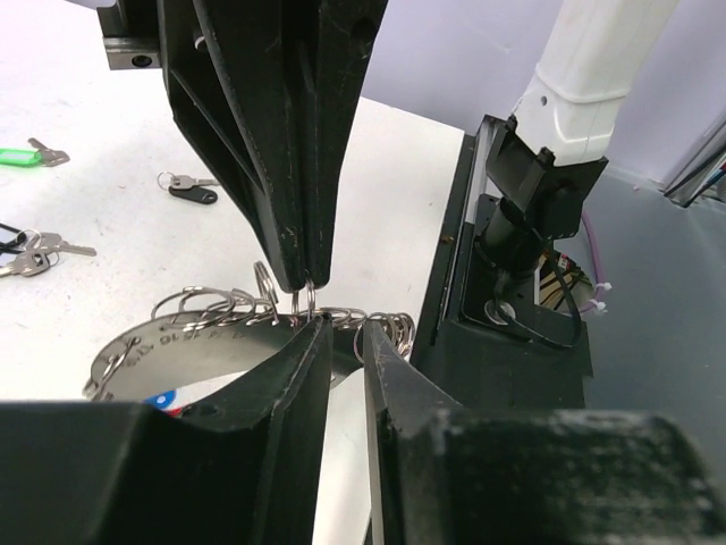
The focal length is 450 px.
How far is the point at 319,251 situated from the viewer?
145mm

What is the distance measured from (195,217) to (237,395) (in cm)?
37.5

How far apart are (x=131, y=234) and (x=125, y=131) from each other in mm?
164

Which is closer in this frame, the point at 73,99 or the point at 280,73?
the point at 280,73

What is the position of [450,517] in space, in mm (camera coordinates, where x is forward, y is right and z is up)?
(29, 6, -16)

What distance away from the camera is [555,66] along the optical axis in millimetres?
305

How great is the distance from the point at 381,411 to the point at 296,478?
0.021 metres

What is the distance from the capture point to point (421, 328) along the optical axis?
0.399 metres

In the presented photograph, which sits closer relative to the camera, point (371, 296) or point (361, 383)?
point (361, 383)

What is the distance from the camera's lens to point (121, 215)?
1.338ft

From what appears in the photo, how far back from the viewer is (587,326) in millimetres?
429

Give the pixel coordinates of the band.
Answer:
(340, 327)

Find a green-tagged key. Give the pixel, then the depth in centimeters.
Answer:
[23,157], 42.6 centimeters

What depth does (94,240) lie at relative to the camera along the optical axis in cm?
38.3

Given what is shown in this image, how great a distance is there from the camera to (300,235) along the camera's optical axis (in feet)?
0.459

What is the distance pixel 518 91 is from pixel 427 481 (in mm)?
702

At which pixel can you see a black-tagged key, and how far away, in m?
[194,190], 0.445 m

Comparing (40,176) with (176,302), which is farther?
(40,176)

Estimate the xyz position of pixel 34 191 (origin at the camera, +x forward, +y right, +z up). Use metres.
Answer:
(0.406, -0.301, 0.079)

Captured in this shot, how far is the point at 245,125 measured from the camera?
0.376 ft
